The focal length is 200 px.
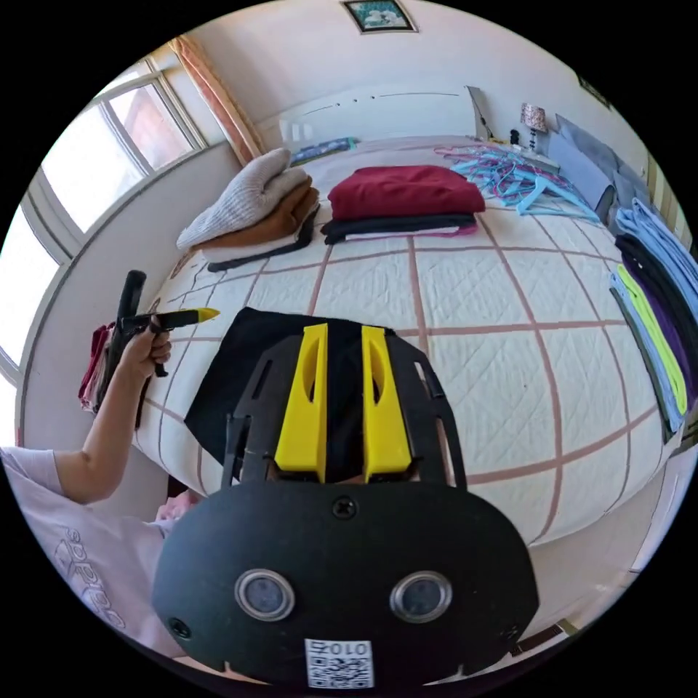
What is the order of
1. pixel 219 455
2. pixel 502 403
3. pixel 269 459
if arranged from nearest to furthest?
pixel 269 459
pixel 502 403
pixel 219 455

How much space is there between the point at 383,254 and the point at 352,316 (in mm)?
163

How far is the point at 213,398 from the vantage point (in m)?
0.319

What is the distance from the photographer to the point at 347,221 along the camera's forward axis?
1.278ft

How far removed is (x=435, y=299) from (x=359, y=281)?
0.465ft

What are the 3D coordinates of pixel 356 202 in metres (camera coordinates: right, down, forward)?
(0.014, -0.313, 0.343)

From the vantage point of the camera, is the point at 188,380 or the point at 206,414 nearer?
the point at 206,414

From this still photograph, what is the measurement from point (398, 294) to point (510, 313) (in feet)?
0.613

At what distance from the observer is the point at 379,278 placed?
0.351m

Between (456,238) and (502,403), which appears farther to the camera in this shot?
(456,238)

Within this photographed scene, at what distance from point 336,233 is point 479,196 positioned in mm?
307

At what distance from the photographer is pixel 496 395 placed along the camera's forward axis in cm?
21.7

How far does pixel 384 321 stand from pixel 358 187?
29.4 cm

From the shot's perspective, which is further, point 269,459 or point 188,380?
point 188,380

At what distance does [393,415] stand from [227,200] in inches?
21.49

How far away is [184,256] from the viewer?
0.833 metres

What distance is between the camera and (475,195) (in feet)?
0.851

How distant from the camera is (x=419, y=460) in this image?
61 millimetres

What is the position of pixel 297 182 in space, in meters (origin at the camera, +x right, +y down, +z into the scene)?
(-0.145, -0.484, 0.430)

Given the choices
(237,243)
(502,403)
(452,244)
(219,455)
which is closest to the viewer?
(502,403)

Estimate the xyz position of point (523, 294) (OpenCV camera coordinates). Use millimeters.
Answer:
(297, -106, 261)

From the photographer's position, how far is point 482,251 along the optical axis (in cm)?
32.3

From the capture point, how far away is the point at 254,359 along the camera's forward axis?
0.327 meters
